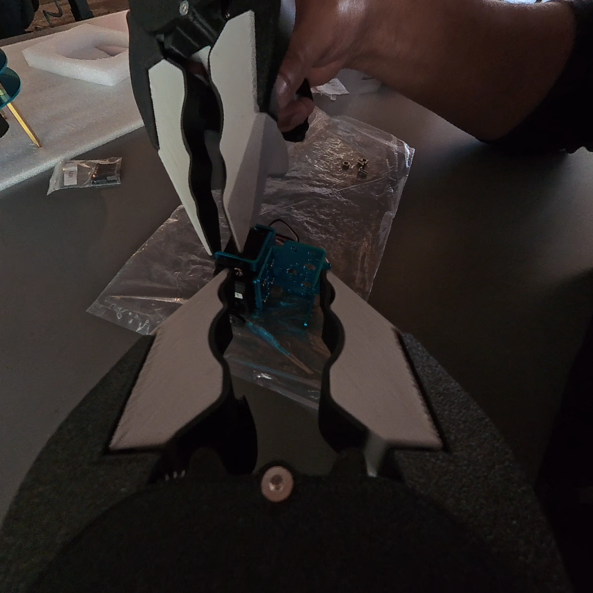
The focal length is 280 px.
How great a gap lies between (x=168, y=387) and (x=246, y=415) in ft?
0.332

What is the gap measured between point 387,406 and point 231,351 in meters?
0.129

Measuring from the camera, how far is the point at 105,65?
0.324 m

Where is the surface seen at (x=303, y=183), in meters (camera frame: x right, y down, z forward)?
(0.006, -0.108, 0.275)

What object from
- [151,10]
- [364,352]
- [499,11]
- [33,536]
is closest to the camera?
[33,536]

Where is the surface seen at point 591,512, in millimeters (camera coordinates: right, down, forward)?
(127, 94, 129)

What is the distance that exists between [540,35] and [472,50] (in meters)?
0.059

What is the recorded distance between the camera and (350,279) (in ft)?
0.724

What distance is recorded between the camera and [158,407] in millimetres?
67

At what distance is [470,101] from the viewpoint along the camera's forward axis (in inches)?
10.91

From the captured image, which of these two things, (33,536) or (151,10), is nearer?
(33,536)

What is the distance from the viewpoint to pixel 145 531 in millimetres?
44

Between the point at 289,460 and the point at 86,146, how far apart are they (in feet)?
1.105

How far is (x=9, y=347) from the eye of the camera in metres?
0.169

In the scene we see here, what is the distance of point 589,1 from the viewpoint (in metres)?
0.257

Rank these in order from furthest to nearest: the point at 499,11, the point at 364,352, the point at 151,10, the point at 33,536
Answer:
the point at 499,11 → the point at 151,10 → the point at 364,352 → the point at 33,536

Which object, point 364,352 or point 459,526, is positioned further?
point 364,352

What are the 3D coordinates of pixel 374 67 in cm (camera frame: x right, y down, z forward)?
(6.4, -19.2, 24.6)

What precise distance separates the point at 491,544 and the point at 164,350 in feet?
0.278

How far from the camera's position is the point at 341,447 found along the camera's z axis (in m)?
0.076

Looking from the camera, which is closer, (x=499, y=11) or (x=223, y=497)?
(x=223, y=497)

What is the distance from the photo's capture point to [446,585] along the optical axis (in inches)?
1.62

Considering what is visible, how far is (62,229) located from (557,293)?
395 millimetres
